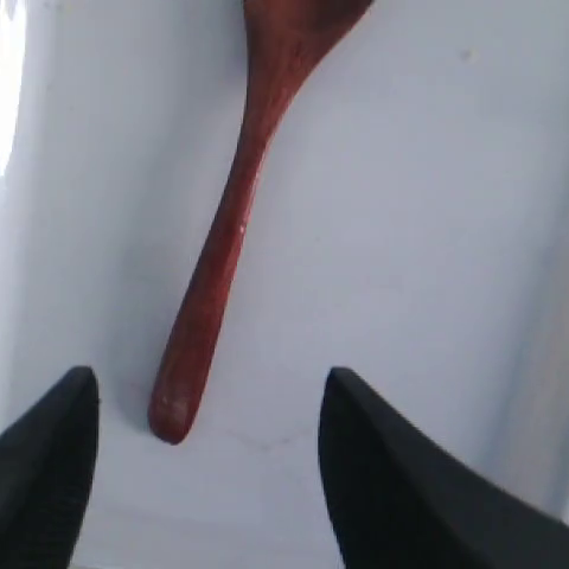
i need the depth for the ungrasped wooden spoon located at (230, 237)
About 17.5cm.

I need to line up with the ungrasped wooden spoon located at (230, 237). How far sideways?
Right by 0.5cm.

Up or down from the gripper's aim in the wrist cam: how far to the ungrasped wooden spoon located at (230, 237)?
Up by 1.7cm.

